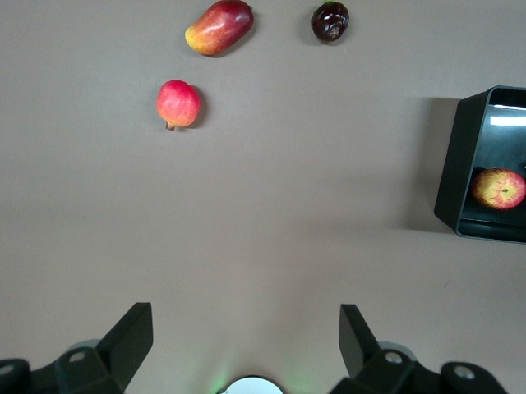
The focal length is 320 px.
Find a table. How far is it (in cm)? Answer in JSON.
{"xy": [247, 332], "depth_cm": 70.2}
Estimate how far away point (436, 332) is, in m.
0.68
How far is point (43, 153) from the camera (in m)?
0.64
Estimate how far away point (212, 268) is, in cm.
67.3
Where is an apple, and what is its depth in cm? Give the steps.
Location: (499, 187)
Opposite edges: (498, 168), (498, 209)
Apparent span = 209 − 168 = 41 px
True span ≈ 7.2 cm
Depth = focal length × true span / apparent span = 320 × 7.2 / 41 = 56.2 cm
